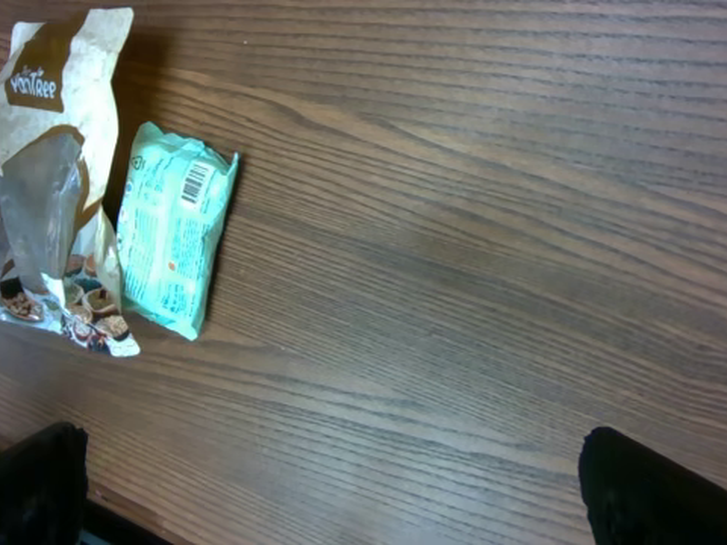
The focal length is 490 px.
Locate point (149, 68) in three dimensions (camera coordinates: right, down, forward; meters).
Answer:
(-0.144, -0.137, 0.323)

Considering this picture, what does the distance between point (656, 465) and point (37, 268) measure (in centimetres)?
35.9

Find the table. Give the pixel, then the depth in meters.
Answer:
(471, 229), 0.284 meters

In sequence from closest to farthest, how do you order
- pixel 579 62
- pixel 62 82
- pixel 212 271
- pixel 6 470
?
pixel 6 470
pixel 579 62
pixel 62 82
pixel 212 271

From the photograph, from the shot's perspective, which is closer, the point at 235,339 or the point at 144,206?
the point at 144,206

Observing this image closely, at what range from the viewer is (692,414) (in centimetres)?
27.0

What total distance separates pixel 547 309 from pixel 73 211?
287mm

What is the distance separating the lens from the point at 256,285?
332 mm

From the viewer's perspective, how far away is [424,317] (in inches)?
11.91

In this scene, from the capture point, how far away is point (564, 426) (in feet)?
0.96

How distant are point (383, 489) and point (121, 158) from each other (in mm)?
294

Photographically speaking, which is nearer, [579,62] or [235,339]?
[579,62]

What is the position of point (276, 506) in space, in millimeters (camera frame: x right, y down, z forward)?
(-65, 175, 364)

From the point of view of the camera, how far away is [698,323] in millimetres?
261

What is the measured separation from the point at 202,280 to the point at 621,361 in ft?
0.84

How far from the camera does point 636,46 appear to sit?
0.804 ft

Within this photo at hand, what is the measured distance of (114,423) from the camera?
396mm

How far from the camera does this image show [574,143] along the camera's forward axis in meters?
0.26
